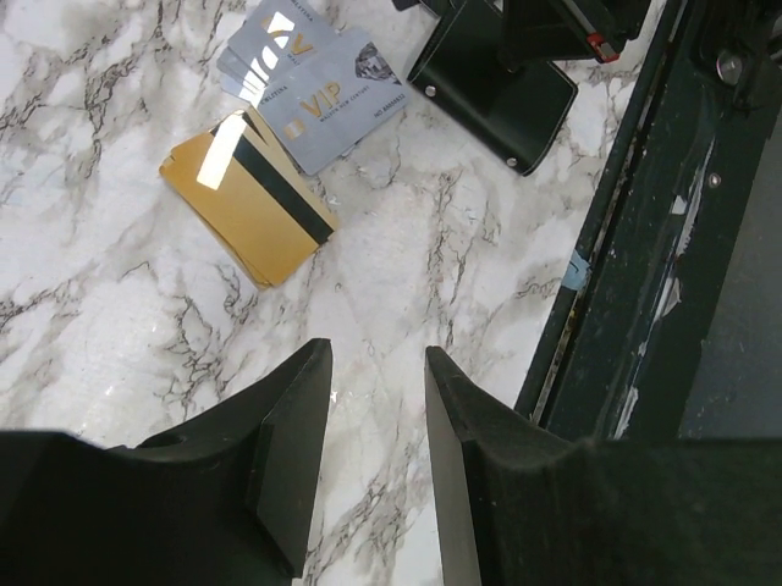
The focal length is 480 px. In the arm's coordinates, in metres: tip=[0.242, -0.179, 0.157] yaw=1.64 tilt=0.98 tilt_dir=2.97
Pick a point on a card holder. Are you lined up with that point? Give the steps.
Card holder: pixel (515, 112)
Where the gripper would land if it went straight down: (302, 344)
Error right in the image ≈ 0.136 m
Error up in the image ≈ 0.153 m
Image right, in the arm's axes = (cos(yaw), sin(yaw)) = (cos(1.64), sin(1.64)) = (-0.069, 0.998)
Image up, in the arm's axes = (-sin(yaw), cos(yaw)) = (-0.998, -0.069)
Move = error right × image right + error up × image up = 0.136 × (-0.069, 0.998) + 0.153 × (-0.998, -0.069) = (-0.162, 0.125) m
Target = tip + move = (0.242, -0.179) + (-0.162, 0.125) = (0.080, -0.054) m
Length of the move = √((-0.162)² + 0.125²) = 0.205 m
Lined up (within 0.02 m)? 0.205 ≥ 0.02, so no
